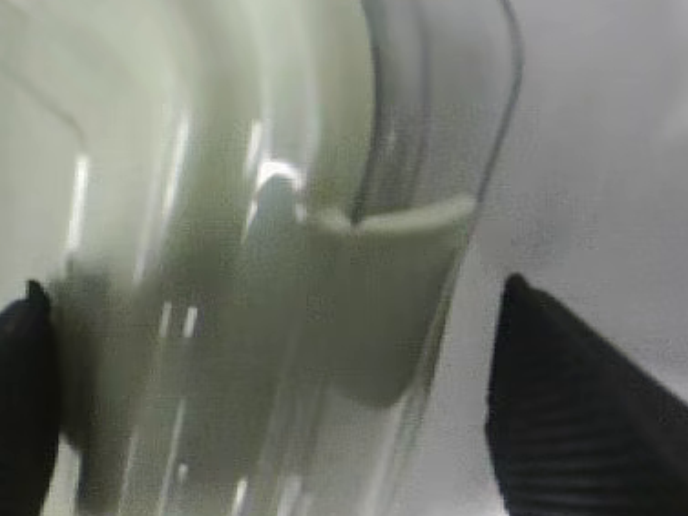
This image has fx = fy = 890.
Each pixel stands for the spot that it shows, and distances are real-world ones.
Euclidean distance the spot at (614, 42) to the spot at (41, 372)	8.7 centimeters.
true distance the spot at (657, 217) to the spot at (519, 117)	2.5 centimeters.
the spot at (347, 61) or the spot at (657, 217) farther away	The spot at (657, 217).
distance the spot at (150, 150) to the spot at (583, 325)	5.4 centimeters.
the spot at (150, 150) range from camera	9.2 centimeters.
